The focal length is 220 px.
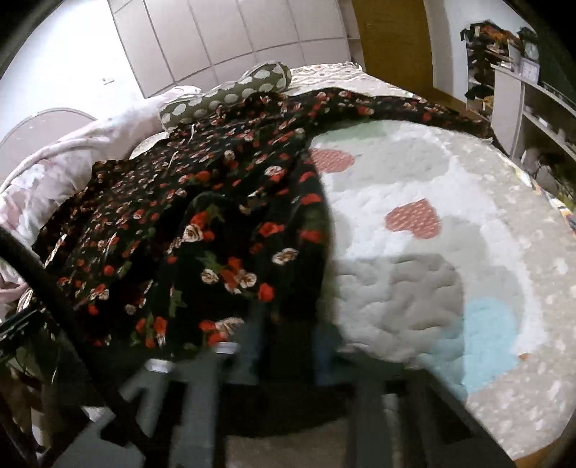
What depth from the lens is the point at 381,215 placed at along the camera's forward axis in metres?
0.157

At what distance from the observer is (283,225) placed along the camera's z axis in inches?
6.52

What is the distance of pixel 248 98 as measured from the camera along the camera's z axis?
15.31 inches

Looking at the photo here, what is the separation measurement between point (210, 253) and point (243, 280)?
0.029 m

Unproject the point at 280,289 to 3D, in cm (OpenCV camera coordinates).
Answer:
(-0.2, 2.6, 12.6)

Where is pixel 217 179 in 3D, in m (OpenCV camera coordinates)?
(-0.076, -0.075, 0.234)

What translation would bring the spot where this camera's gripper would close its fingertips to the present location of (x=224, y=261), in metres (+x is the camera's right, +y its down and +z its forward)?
(-0.043, -0.025, 0.020)

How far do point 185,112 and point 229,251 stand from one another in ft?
1.968

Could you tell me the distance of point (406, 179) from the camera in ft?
0.582

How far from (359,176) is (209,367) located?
19.7cm

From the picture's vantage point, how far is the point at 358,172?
0.662 ft

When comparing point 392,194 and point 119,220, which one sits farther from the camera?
point 119,220

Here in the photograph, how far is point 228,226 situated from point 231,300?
0.060 metres

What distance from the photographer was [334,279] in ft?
0.443

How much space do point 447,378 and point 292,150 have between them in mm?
243

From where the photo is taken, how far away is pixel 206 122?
0.461 m

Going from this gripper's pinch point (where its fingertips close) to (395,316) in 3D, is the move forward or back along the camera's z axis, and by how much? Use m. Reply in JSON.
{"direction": "back", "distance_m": 0.022}

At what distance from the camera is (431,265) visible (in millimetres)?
118

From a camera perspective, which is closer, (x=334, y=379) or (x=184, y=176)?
(x=334, y=379)

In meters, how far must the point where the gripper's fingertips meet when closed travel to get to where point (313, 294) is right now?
0.019

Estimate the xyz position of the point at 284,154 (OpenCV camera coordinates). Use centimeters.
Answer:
(0.0, -9.7, 22.5)

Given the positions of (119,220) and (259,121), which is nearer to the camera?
(119,220)

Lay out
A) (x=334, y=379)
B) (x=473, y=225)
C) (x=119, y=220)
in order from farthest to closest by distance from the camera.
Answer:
(x=119, y=220) → (x=473, y=225) → (x=334, y=379)

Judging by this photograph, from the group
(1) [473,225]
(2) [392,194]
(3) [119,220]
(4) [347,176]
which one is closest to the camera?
(1) [473,225]

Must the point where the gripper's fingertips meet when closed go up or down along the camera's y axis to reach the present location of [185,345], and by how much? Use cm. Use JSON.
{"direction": "down", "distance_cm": 2.3}

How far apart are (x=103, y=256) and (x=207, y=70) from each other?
229.1 centimetres

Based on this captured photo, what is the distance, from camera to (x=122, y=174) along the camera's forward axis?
17.54 inches
